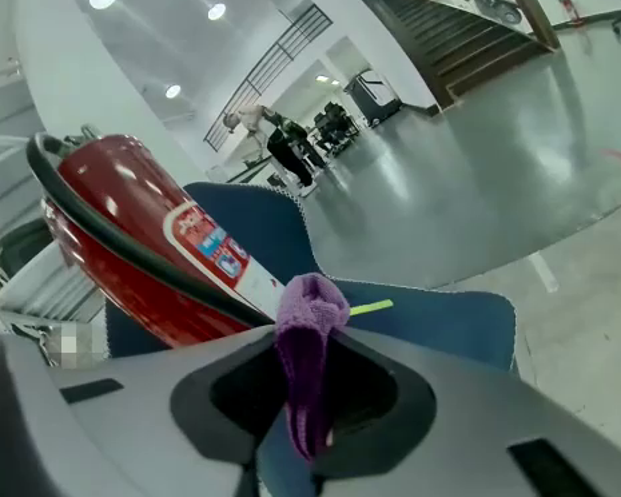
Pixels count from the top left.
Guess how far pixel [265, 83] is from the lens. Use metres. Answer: Around 4.392 m.
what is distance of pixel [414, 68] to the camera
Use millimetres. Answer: I'd say 1236 mm.
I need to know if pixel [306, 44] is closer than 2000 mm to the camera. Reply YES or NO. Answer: NO
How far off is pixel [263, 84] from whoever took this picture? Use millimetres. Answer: 4420 mm, roughly.
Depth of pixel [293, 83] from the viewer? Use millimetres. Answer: Its depth is about 4259 mm.
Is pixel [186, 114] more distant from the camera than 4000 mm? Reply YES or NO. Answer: YES
